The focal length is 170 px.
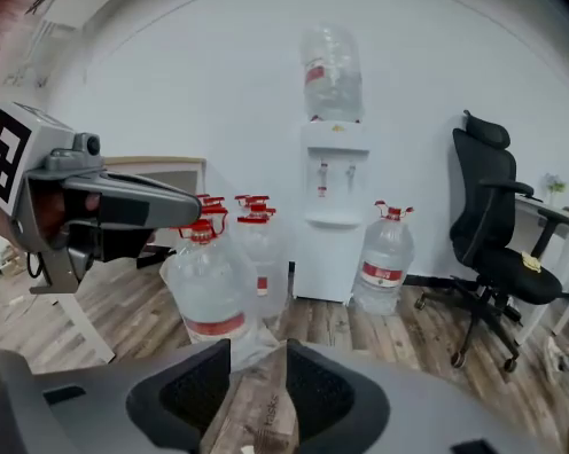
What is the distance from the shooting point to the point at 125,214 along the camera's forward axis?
0.258 ft

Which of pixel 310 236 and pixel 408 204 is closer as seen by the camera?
pixel 310 236

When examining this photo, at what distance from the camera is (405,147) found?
831 mm

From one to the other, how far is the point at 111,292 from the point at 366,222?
1.483 metres

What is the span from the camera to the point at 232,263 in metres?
0.429

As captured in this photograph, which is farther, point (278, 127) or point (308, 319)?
point (278, 127)

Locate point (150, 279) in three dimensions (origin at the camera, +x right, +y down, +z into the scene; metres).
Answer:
(-0.893, 0.325, 0.919)

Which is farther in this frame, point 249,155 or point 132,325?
point 249,155

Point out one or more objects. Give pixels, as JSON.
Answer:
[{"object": "white water dispenser", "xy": [333, 217]}, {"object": "black office chair", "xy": [497, 247]}]

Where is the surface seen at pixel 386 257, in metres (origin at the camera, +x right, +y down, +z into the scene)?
(0.467, 0.126, 0.739)

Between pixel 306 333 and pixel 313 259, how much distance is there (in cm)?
33.2

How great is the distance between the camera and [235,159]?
3.257 feet

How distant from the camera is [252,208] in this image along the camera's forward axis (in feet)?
2.189

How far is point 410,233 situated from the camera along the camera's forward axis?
0.747 meters

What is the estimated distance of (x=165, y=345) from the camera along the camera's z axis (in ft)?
1.618

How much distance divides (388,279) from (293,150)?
31.90 inches

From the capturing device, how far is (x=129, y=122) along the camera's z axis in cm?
100.2

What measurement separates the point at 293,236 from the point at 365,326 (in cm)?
56.2
